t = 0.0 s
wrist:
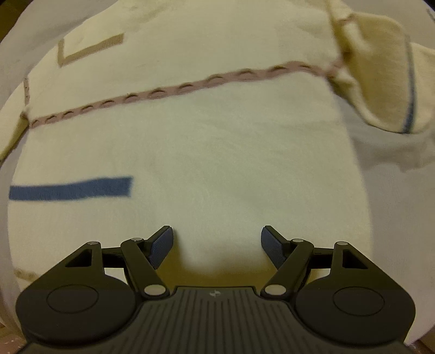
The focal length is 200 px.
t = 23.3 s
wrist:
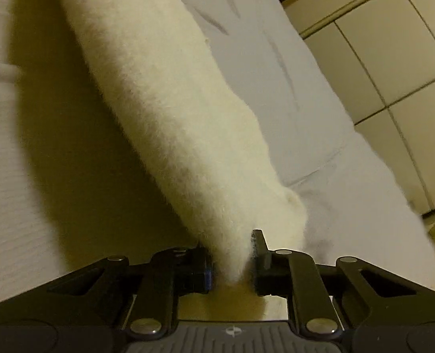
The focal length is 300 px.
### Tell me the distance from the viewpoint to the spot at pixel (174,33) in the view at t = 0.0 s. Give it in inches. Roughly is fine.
The spot at pixel (174,33) in the view at t = 0.0 s sits about 8 inches away.

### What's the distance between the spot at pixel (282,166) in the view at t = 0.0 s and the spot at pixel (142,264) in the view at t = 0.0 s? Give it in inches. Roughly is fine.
The distance is about 6 inches.

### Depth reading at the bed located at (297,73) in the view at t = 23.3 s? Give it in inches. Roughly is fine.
25 inches from the camera.

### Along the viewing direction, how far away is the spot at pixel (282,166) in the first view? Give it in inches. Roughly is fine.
Roughly 7 inches.

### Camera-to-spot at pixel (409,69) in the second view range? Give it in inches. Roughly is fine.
The spot at pixel (409,69) in the second view sits about 70 inches away.

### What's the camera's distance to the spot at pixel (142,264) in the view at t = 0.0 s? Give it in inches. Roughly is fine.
It's roughly 3 inches from the lens.

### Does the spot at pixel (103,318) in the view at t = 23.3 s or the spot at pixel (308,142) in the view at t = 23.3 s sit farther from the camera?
It's the spot at pixel (308,142) in the view at t = 23.3 s.

